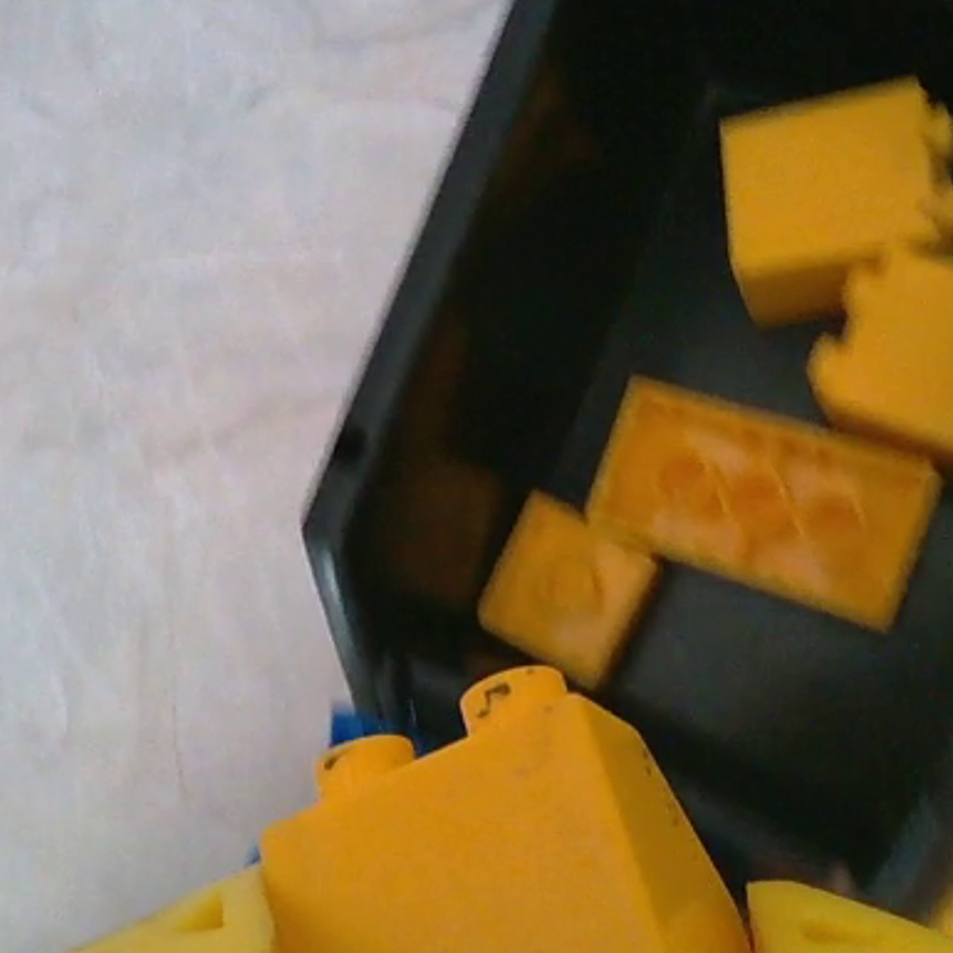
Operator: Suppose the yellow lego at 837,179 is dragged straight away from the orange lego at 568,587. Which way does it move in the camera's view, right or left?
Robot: Right
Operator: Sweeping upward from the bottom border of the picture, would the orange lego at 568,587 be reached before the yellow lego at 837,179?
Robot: Yes
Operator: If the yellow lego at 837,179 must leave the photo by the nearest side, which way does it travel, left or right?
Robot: Right
